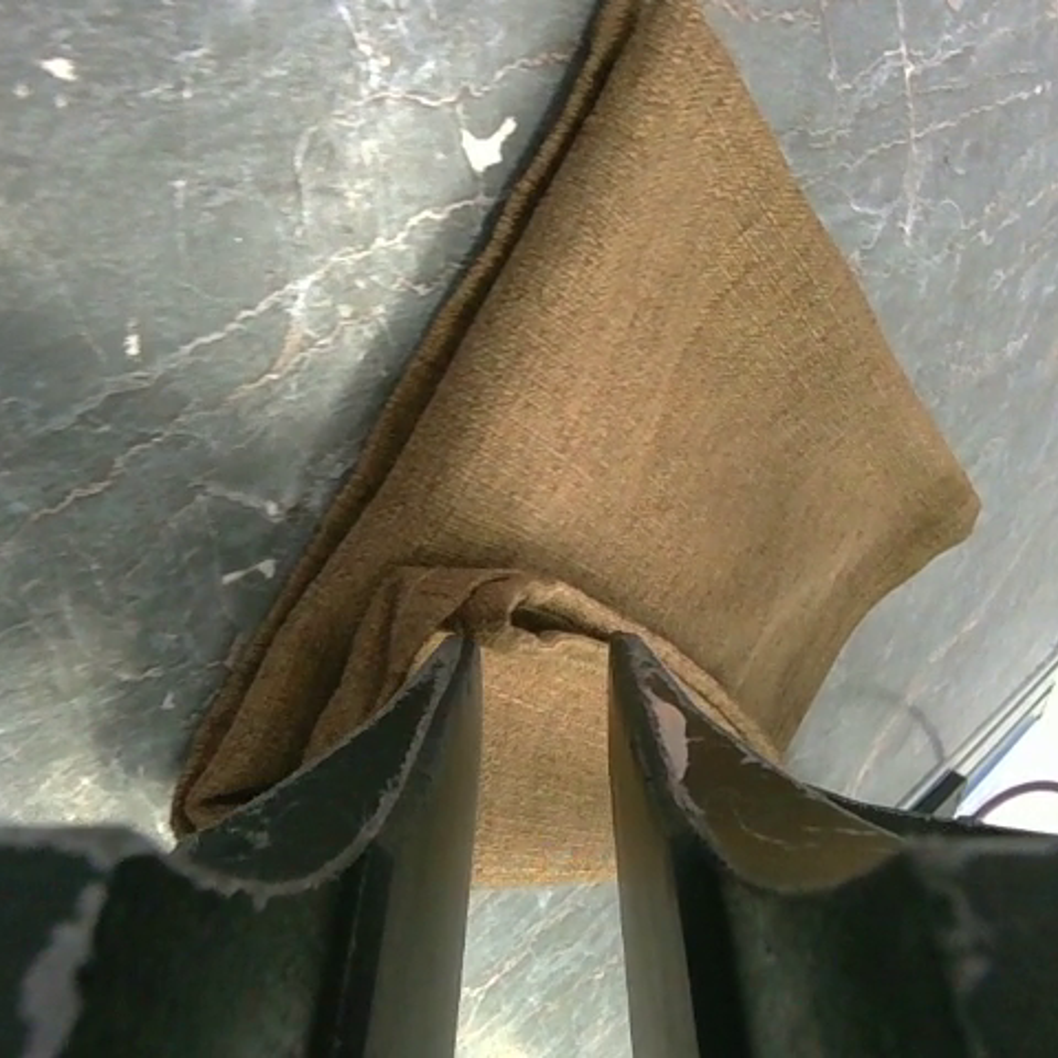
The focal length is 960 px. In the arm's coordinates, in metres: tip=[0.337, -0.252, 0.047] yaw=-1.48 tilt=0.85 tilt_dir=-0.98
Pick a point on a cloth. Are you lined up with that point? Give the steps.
Cloth: pixel (657, 463)
Going straight down, the gripper lands at: (424, 581)
Gap right in the picture ~ 0.067 m
Gap up in the picture ~ -0.001 m
Picture right, in the arm's axes = (cos(yaw), sin(yaw)) = (cos(-1.48), sin(-1.48)) = (0.091, -0.996)
Picture up, in the arm's axes = (-sin(yaw), cos(yaw)) = (0.996, 0.091)
Move = gap right * picture right + gap up * picture up = 0.067 * (0.091, -0.996) + (-0.001) * (0.996, 0.091) = (0.005, -0.067) m
New position = tip + move = (0.337, -0.252) + (0.005, -0.067) = (0.342, -0.319) m
Distance to move = sqrt(0.005**2 + (-0.067)**2) = 0.067 m
Lined up (within 0.02 m)? 0.067 >= 0.02, so no
